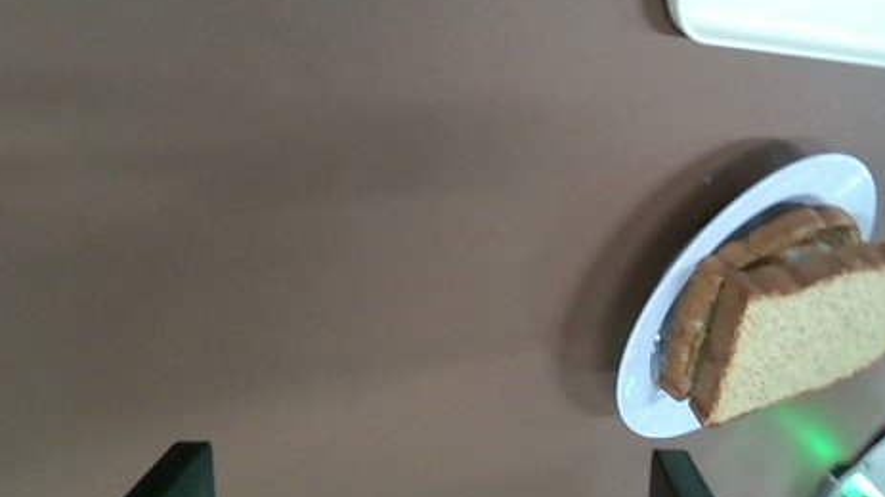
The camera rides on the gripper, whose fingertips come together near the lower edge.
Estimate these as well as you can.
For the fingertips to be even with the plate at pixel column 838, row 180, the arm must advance 11.3 inches.
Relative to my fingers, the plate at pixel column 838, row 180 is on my right.
